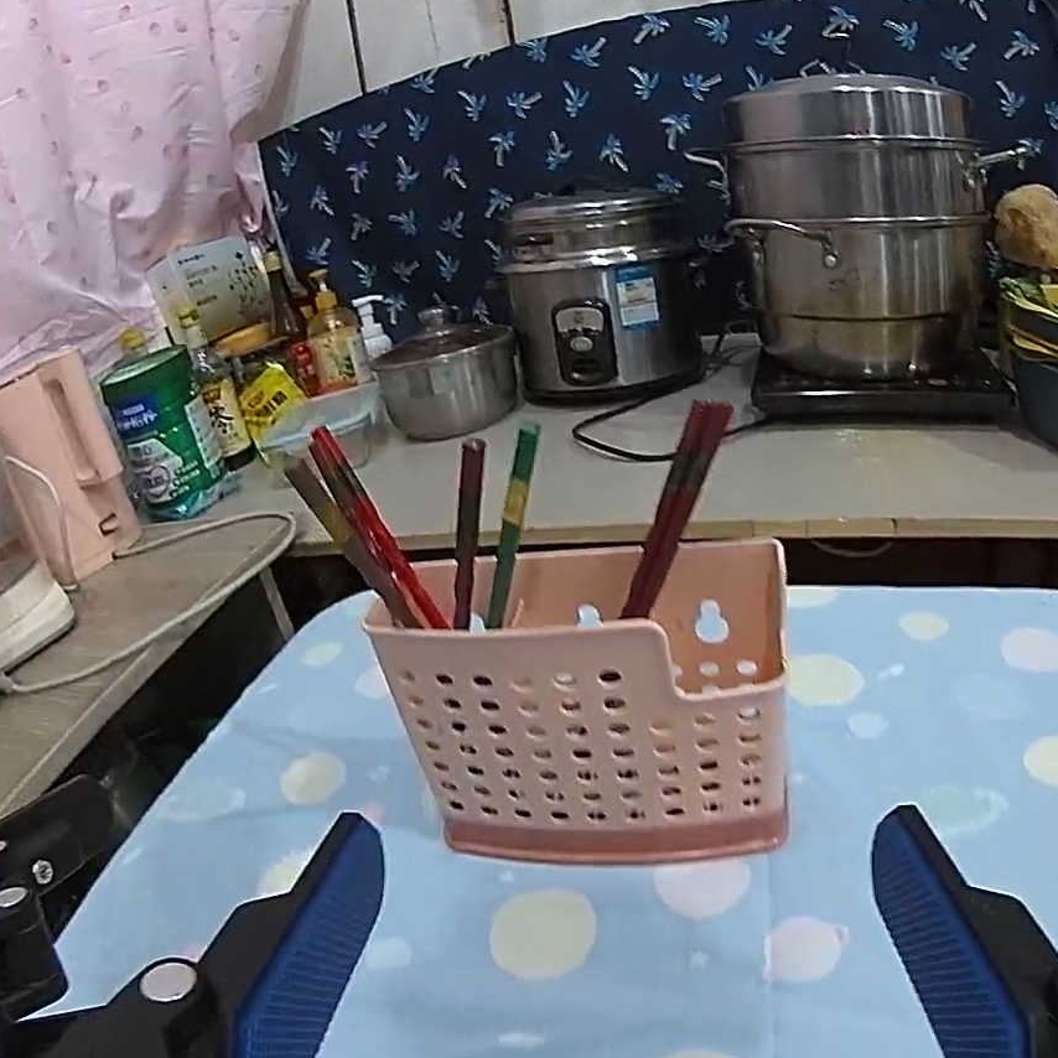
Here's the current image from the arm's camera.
Q: Which horizontal direction in the frame leads the green can near [165, 429] to the basket near [571, 736]?
A: right
Q: Judging by the image, which way, down or up, should the basket near [571, 736] go to reach the green can near [165, 429]?
A: up
Q: Depth check: is the basket near [571, 736] closer to or farther from the camera than the green can near [165, 429] is? Answer closer or farther.
A: closer
